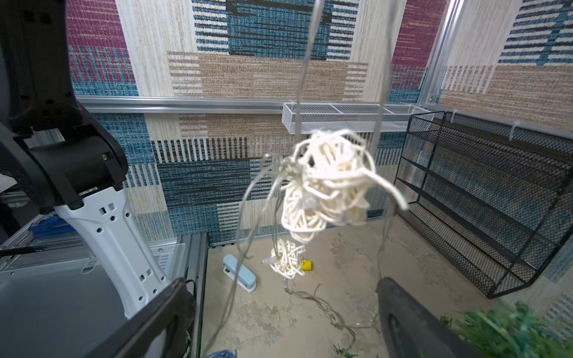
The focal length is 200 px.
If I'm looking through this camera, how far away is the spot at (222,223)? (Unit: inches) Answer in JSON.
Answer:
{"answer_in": 27.0}
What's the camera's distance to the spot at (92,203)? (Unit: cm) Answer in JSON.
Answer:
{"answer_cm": 25.4}
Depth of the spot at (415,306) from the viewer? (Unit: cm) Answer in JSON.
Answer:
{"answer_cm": 7.4}
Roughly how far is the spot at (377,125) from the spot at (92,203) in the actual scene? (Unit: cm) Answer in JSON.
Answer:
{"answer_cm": 61.7}
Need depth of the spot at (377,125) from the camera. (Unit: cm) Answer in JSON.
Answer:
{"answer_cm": 56.5}
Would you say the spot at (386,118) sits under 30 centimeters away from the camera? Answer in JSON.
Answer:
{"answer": false}
